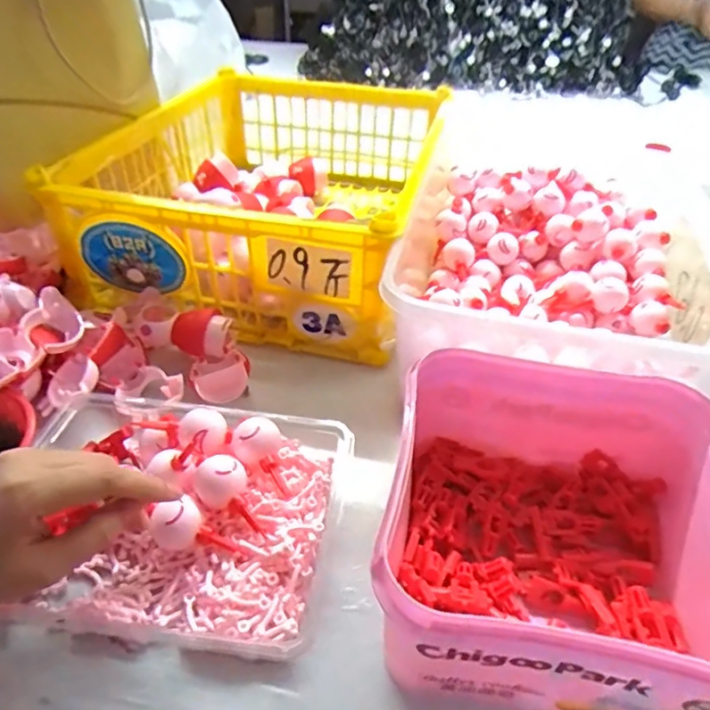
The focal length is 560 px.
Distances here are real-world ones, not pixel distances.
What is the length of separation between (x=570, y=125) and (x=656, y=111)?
0.194 m

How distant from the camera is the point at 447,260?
61.5cm

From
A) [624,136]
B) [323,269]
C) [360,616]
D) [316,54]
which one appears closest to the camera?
[360,616]

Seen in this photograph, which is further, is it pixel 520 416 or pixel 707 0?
pixel 707 0

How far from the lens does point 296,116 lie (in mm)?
908

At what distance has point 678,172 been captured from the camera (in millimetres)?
1198

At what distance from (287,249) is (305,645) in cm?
31.7

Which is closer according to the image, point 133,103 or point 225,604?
point 225,604

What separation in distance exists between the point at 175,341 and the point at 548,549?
1.241 feet

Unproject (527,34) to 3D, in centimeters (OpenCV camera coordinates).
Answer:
(40.1, -74.4, 129.6)

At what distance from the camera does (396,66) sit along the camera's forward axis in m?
1.378

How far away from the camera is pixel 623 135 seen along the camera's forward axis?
1.297m

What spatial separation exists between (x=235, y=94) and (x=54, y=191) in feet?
1.534

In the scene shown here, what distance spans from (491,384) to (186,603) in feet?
0.810

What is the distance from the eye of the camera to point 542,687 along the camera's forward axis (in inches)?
11.42

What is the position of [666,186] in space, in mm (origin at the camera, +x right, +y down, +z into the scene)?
(673, -363, 1205)

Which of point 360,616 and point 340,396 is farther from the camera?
point 340,396

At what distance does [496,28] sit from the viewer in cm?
128.6

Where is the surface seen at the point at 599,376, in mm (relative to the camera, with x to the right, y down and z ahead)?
(166, 15, 379)

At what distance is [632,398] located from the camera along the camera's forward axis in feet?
1.246

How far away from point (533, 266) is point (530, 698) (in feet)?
1.512

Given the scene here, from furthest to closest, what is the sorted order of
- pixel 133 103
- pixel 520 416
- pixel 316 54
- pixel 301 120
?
pixel 316 54 → pixel 301 120 → pixel 133 103 → pixel 520 416

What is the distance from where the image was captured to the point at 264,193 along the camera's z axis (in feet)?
2.474
